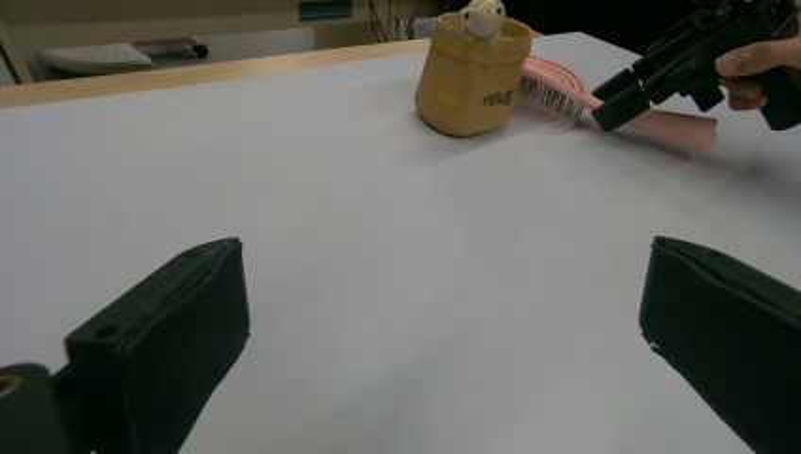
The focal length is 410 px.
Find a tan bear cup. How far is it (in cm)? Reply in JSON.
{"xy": [465, 95], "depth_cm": 30.8}
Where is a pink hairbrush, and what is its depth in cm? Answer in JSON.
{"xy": [554, 89], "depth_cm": 38.7}
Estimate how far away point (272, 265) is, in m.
0.207
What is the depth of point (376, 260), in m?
0.219
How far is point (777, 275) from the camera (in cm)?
24.8
